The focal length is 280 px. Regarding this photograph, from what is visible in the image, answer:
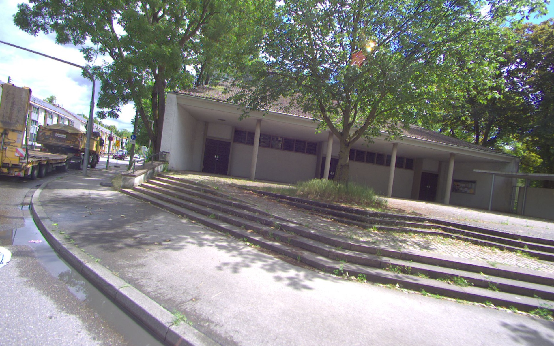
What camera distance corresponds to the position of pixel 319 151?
23103 mm

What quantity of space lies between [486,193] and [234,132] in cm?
1996

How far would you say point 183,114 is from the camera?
16.8m

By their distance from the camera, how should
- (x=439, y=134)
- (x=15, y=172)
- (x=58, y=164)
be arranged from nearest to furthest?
(x=15, y=172) < (x=58, y=164) < (x=439, y=134)

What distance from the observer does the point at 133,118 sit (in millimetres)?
64704

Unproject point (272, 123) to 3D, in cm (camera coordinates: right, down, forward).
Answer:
(-33, -341, 1753)

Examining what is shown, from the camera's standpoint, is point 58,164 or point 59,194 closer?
point 59,194

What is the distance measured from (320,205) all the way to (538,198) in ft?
63.2

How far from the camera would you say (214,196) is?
912 centimetres

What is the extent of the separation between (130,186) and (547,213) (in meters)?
24.5

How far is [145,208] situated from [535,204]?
23883mm

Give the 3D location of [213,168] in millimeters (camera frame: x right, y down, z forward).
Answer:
(-4773, -847, 20872)

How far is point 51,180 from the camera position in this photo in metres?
12.2

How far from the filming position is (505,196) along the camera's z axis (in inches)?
823

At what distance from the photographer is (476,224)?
26.4ft

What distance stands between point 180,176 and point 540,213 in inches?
898

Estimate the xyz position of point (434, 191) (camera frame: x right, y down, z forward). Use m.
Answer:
(13.83, 0.93, 25.24)

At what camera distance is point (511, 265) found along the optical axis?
4.98 meters

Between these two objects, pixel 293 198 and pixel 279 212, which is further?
pixel 293 198

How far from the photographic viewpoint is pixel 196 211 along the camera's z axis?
781 cm

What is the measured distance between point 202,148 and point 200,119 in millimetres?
2113

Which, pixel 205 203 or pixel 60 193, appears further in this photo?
pixel 60 193

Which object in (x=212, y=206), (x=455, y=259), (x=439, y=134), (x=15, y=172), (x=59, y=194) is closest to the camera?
(x=455, y=259)
